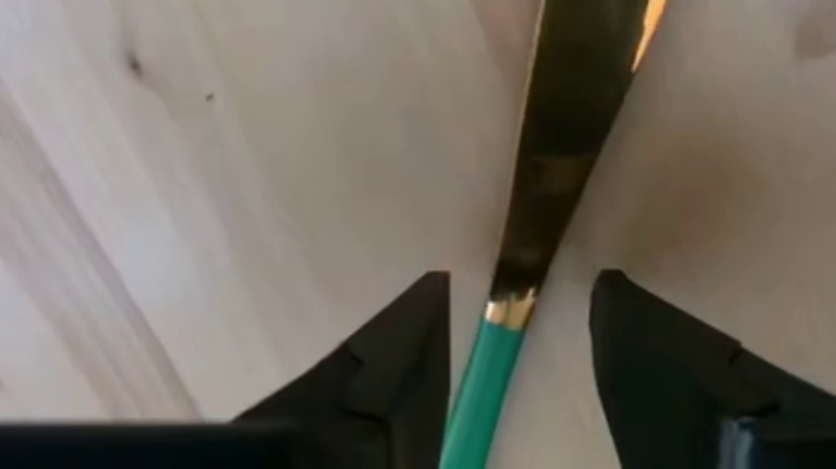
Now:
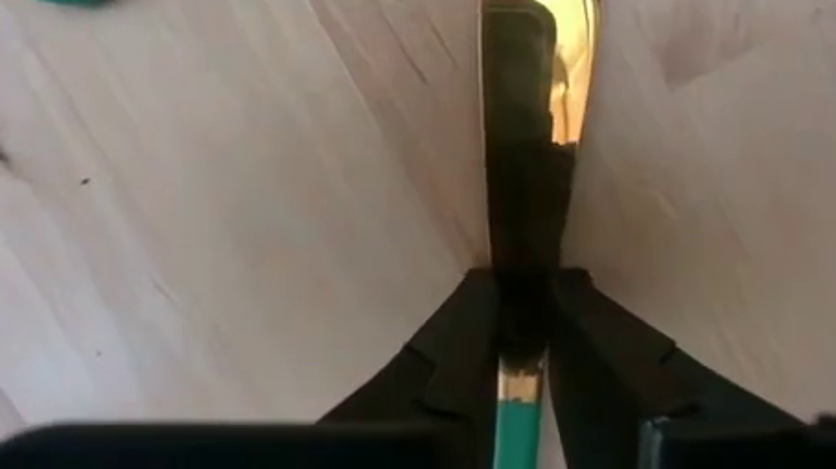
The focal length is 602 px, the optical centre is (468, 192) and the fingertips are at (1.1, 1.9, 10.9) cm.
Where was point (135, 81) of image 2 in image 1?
[263, 3]
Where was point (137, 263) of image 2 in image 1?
[246, 176]
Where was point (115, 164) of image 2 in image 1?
[235, 80]
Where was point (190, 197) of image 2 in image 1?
[300, 119]
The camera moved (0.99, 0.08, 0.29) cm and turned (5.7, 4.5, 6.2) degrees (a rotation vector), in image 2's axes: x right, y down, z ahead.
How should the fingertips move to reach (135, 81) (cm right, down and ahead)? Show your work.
Same point in image 1: (263, 3)
Lens distortion: small
With the camera's turn undone = (263, 3) rotated by (-5.7, -4.5, -6.2) degrees = (198, 88)
Parallax in x = 198 - 135 = 63 px
Pixels from centre = 198 - 468 = -270 px
Depth = (focal length * move right - pixels from centre * move ahead) / parallax = (602 * 0.99 - (-270) * 0.29) / 63 = (595.98 - (-78.3)) / 63 = 674.28 / 63 = 10.7 cm
Right of the camera = (x - centre x) * depth / focal length = (135 - 468) * 10.7 / 602 = -5.9 cm
Down from the camera = (y - centre y) * depth / focal length = (81 - 192) * 10.7 / 602 = -2.0 cm
Offset = (right, down, depth) - fingertips = (-5.9, -2.0, 10.7) - (1.1, 1.9, 10.9) = (-7.0, -3.9, -0.2) cm
If I closed now, would that point be between the fingertips? no
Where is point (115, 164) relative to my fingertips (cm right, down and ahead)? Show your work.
Same point in image 1: (235, 80)
Lens distortion: small
With the camera's turn undone = (235, 80) rotated by (-5.7, -4.5, -6.2) degrees = (174, 167)
Parallax in x = 174 - 115 = 59 px
Pixels from centre = 174 - 468 = -294 px
Depth = (focal length * move right - pixels from centre * move ahead) / parallax = (602 * 0.99 - (-294) * 0.29) / 59 = (595.98 - (-85.26)) / 59 = 681.24 / 59 = 11.5 cm
Right of the camera = (x - centre x) * depth / focal length = (115 - 468) * 11.5 / 602 = -6.7 cm
Down from the camera = (y - centre y) * depth / focal length = (164 - 192) * 11.5 / 602 = -0.5 cm
Offset = (right, down, depth) - fingertips = (-6.7, -0.5, 11.5) - (1.1, 1.9, 10.9) = (-7.8, -2.4, 0.6) cm
If I closed now, would that point be between the fingertips? no
